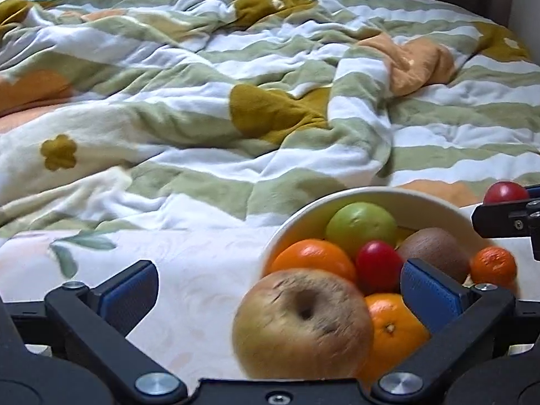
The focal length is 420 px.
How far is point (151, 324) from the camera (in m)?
0.27
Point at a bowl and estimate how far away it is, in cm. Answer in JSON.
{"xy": [416, 210], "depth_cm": 31.0}
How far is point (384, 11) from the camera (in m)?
1.03
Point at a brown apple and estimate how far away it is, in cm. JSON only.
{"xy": [302, 322], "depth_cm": 18.0}
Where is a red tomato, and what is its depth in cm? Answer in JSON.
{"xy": [379, 265], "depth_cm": 24.4}
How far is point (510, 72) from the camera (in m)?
0.83
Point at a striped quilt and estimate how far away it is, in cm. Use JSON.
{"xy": [197, 100], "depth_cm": 66.7}
